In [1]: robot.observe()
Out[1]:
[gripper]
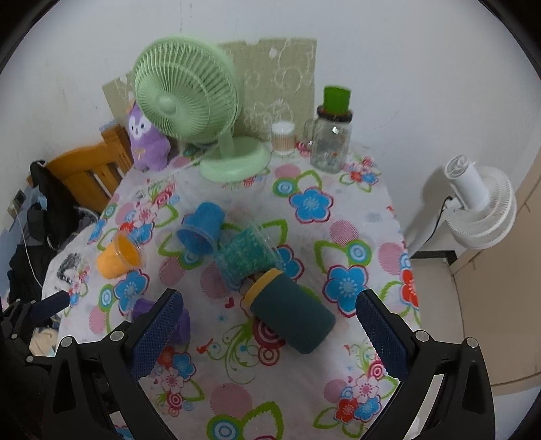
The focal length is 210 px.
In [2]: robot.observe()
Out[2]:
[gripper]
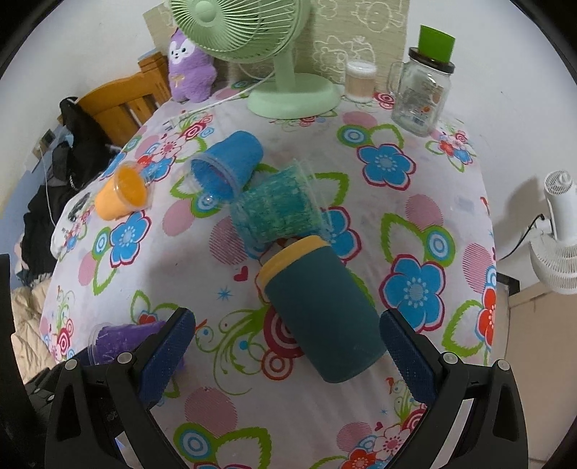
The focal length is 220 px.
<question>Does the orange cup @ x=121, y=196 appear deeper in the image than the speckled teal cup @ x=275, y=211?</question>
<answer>Yes.</answer>
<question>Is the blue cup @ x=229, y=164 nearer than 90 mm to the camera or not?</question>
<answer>No.</answer>
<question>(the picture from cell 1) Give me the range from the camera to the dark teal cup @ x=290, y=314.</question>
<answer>About 230 mm.</answer>
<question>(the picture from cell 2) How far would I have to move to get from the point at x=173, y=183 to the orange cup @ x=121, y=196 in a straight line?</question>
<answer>About 86 mm.</answer>
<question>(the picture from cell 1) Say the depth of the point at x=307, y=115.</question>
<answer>About 466 mm.</answer>
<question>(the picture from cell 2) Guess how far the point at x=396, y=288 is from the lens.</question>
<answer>About 199 mm.</answer>
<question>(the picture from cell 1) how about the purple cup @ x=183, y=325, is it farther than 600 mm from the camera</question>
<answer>No.</answer>
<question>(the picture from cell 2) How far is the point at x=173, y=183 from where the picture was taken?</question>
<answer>About 291 mm.</answer>
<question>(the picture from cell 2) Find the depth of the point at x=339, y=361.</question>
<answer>About 137 mm.</answer>
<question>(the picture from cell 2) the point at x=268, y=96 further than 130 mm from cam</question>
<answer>Yes.</answer>
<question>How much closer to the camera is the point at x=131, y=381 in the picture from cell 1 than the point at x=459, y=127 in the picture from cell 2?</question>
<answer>254 mm.</answer>
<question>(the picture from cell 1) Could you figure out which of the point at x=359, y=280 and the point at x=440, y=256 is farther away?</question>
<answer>The point at x=440, y=256.</answer>
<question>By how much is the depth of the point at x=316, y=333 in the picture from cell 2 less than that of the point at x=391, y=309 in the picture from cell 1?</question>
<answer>116 mm.</answer>
